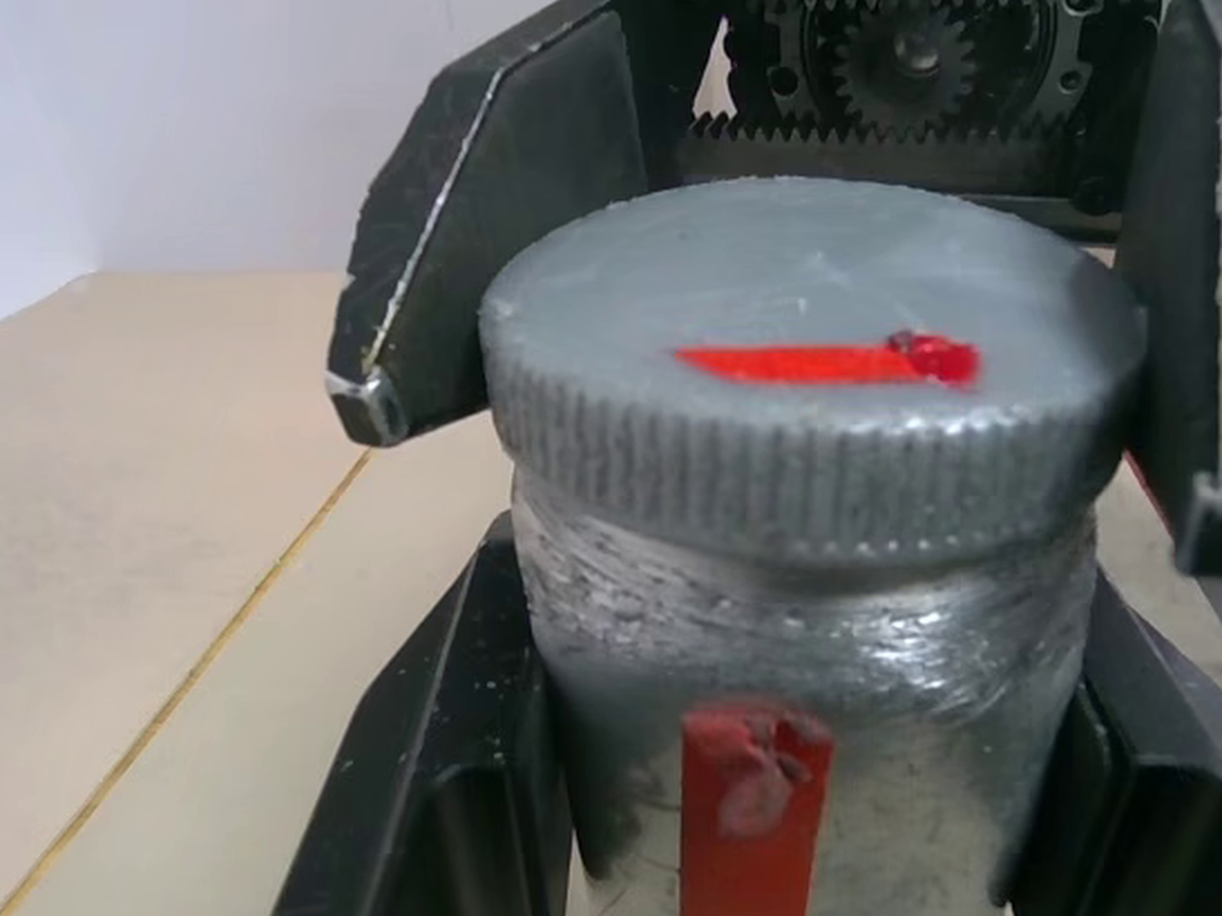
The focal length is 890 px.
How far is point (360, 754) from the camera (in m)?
0.061
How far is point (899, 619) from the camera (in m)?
0.054
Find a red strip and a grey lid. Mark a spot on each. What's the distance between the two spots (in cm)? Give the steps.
Red strip: at (756, 756), depth: about 5.8 cm
Grey lid: at (999, 470), depth: about 5.1 cm
Difference in the image plane: about 2.3 cm
Depth difference = 5.8 - 5.1 = 0.7 cm
Straight-line distance = sqrt(difference in the image plane^2 + depth difference^2) = sqrt(2.3^2 + 0.7^2) = 2.4 cm
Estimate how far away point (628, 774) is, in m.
0.064
